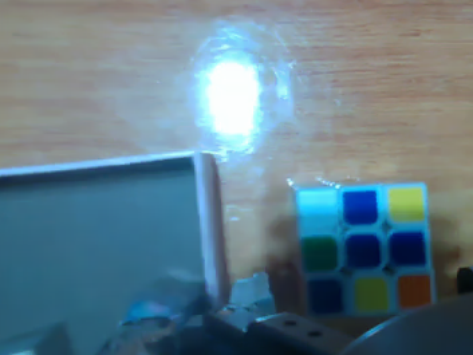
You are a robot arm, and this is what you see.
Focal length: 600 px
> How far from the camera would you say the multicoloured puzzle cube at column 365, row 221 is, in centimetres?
25.6
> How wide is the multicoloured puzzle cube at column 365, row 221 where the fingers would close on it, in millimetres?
54
